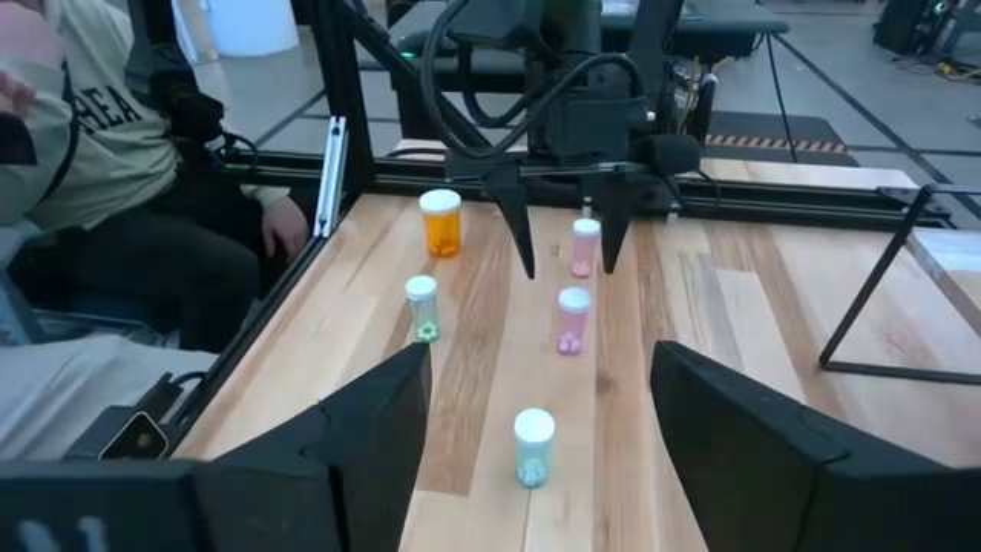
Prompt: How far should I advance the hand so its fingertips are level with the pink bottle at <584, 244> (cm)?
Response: 40.0 centimetres from the fingertips.

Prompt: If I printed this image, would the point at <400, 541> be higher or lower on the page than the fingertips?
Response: The point at <400, 541> is lower in the image.

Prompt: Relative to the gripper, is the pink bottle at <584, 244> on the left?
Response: no

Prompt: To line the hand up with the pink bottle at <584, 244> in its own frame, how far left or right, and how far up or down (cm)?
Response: It's 7.9 centimetres right and 9.4 centimetres down in the gripper's frame.

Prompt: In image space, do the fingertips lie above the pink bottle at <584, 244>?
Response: No.

